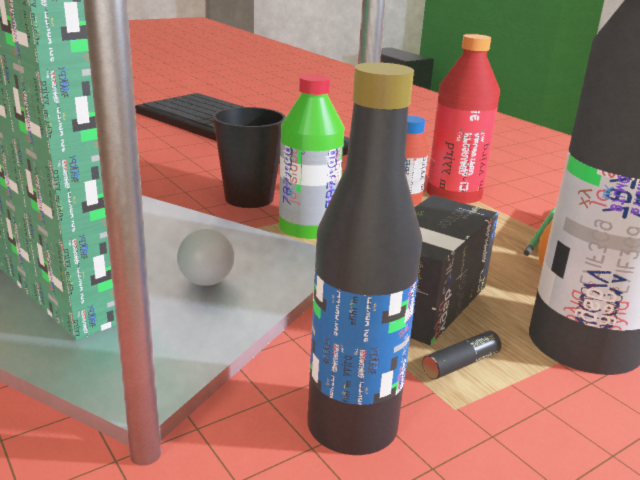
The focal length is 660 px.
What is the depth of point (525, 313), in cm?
57.2
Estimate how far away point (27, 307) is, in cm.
52.1
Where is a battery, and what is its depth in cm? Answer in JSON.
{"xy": [461, 354], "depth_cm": 48.6}
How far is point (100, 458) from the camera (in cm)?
39.9
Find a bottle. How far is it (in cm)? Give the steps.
Location: (464, 125)
Edge pixels: (436, 113), (494, 122)
Apparent span = √((494 - 436)² + (122 - 113)²) = 59 px
True span ≈ 6.6 cm
Depth = focal length · true span / apparent span = 660 · 6.6 / 59 = 73.8 cm
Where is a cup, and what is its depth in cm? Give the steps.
Location: (248, 154)
Edge pixels: (249, 107), (249, 207)
Apparent span = 207 - 107 = 100 px
True span ≈ 11.8 cm
Depth = focal length · true span / apparent span = 660 · 11.8 / 100 = 77.9 cm
